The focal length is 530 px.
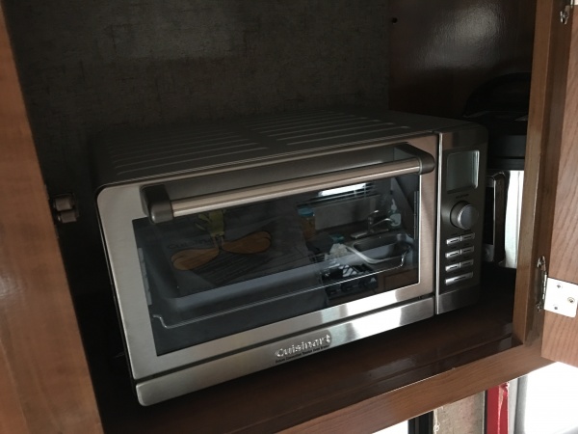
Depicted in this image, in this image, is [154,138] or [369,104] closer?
[154,138]

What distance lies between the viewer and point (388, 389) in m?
0.61

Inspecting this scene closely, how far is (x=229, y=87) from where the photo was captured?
3.01 feet

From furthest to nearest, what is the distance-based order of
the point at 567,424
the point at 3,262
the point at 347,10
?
the point at 567,424 → the point at 347,10 → the point at 3,262

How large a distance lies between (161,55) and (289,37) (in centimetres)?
23

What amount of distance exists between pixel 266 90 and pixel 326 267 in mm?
413

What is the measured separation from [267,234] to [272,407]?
197 mm

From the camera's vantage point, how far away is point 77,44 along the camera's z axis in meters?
0.80

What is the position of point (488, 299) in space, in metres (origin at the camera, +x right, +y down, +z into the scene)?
(0.30, 0.12, 0.79)

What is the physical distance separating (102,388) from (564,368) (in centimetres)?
95

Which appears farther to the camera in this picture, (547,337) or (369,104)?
(369,104)

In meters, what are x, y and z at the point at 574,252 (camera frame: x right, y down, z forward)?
(0.32, 0.04, 0.58)

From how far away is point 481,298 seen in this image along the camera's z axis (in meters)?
0.79

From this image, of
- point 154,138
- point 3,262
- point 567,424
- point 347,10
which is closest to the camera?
point 3,262

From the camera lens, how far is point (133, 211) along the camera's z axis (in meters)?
0.53

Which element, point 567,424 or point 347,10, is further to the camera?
point 567,424

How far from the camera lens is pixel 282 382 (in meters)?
0.63

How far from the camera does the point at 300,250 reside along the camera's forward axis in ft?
2.15

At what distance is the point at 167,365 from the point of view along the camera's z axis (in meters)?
0.58

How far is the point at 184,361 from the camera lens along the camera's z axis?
0.59 meters

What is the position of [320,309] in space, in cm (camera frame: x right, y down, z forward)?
(4, 11, 65)

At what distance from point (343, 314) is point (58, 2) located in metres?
0.61

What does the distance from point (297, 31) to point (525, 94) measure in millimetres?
412
